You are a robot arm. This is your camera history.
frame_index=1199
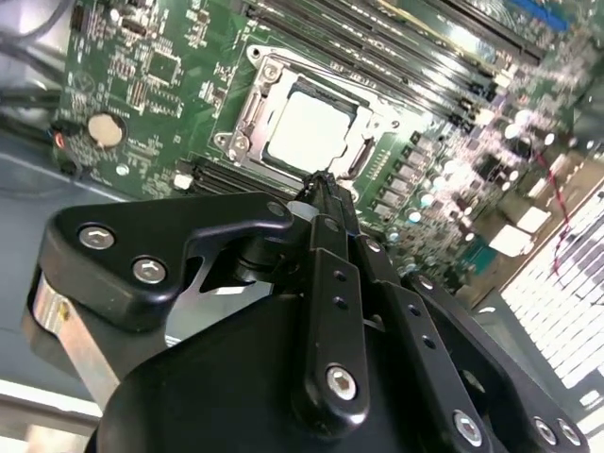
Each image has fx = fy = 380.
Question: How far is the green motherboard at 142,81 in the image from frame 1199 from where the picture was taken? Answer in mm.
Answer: Around 221 millimetres.

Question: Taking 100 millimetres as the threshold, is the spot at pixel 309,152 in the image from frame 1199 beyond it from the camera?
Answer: Yes.

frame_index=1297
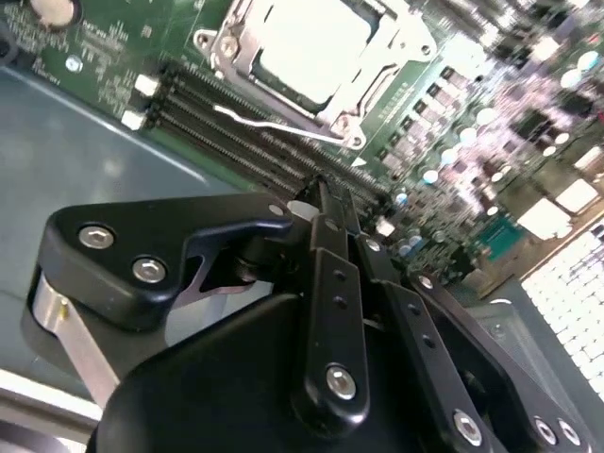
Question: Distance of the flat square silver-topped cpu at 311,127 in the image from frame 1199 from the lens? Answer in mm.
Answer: Around 227 millimetres.

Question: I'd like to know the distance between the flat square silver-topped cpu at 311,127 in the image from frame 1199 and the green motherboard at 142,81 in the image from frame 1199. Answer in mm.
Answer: Around 104 millimetres.

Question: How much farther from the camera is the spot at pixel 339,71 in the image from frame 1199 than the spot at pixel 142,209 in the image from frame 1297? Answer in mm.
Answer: 132 millimetres.

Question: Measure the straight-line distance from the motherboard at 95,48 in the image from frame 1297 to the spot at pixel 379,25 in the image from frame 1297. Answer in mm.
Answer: Around 143 millimetres.

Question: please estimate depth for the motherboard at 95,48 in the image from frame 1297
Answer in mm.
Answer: Around 190 millimetres.

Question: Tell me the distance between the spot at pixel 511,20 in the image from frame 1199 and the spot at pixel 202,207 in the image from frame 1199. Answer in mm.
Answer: Around 212 millimetres.

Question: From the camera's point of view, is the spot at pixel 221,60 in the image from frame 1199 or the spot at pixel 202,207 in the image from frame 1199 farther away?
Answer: The spot at pixel 221,60 in the image from frame 1199.

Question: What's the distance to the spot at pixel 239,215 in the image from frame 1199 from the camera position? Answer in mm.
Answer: Around 101 millimetres.

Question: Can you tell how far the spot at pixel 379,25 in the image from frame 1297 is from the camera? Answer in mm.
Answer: Around 175 millimetres.

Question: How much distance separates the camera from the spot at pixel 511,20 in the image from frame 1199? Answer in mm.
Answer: Around 207 millimetres.

